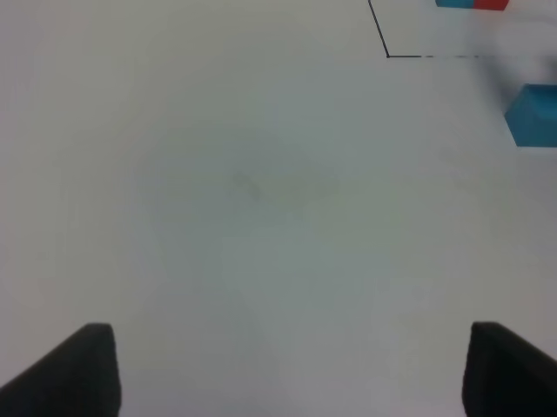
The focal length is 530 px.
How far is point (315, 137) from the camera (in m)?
0.454
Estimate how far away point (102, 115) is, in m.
0.445
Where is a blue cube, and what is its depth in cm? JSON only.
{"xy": [533, 115], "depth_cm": 44.4}
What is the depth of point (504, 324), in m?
0.364
